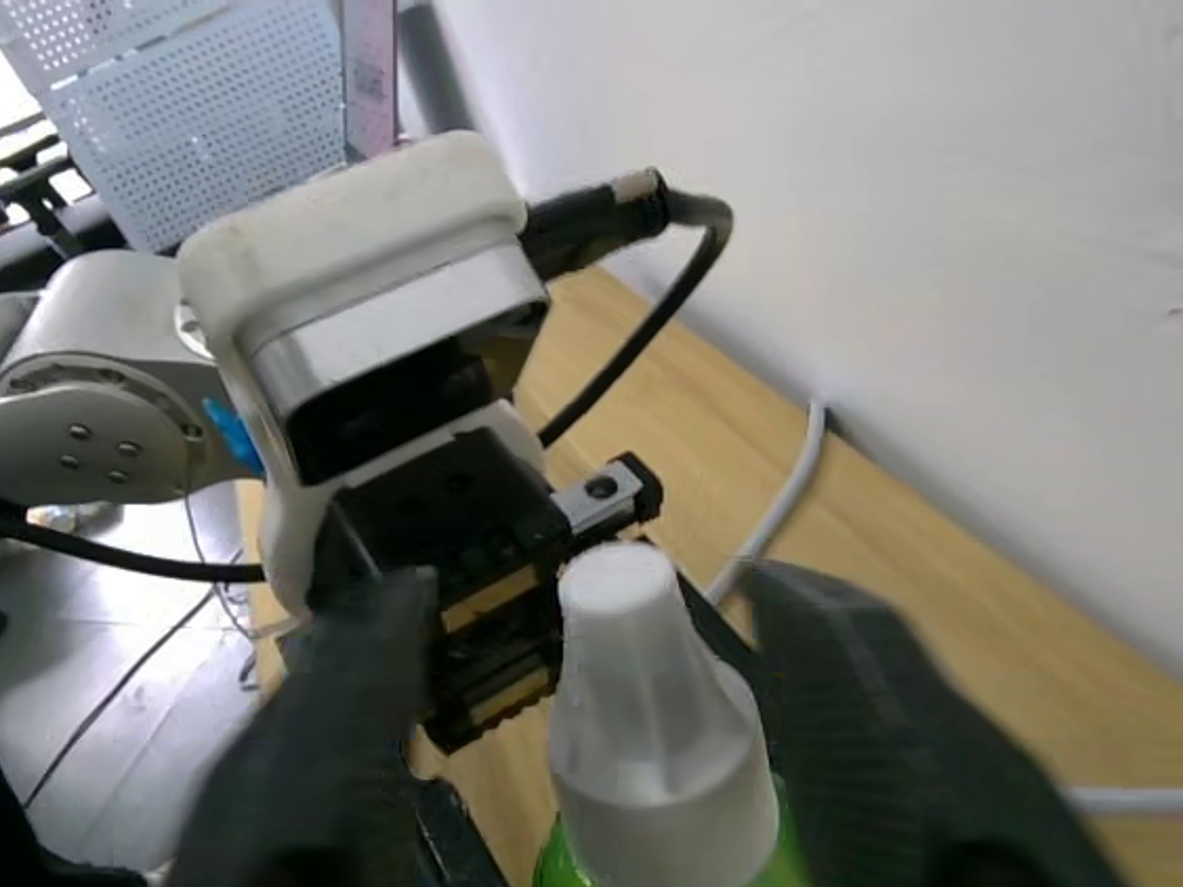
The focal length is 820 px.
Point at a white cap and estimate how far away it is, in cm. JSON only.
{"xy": [658, 761], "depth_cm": 9.4}
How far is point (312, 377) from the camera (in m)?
0.11
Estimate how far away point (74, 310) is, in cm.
22.0
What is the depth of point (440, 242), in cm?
10.9
